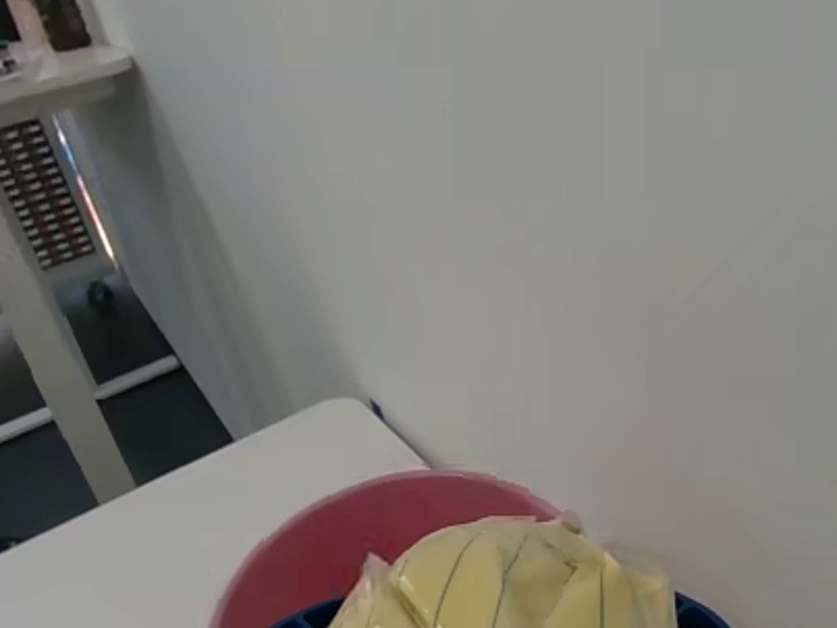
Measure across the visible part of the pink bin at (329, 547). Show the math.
Real size ~ 14.5 cm
Edge pixels: (212, 620), (496, 478)
Size in the image = sqrt((496 - 212)**2 + (620 - 478)**2) = 318 px
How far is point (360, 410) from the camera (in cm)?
86.9
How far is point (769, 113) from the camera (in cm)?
30.4
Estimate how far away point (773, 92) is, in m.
0.299
